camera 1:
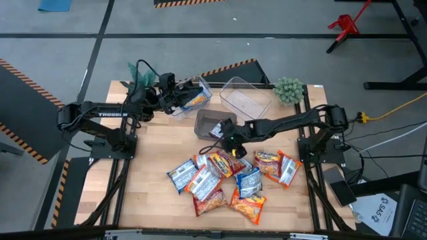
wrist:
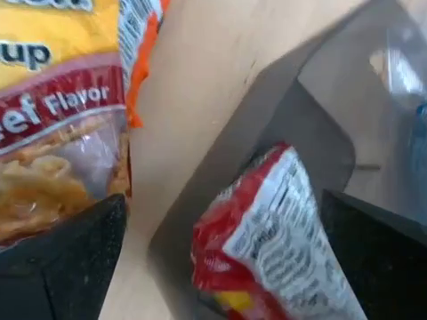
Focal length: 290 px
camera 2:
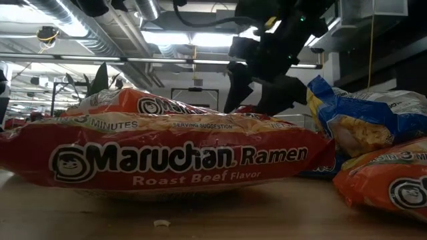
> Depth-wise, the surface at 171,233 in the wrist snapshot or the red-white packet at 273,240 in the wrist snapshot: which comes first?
the red-white packet at 273,240 in the wrist snapshot
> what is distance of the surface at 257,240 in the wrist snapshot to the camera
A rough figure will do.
5 inches
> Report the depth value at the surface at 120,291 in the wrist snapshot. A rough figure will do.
7 inches
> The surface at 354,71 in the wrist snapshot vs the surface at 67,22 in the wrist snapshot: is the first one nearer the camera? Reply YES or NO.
NO
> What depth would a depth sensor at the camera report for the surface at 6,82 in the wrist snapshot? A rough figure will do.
3 inches
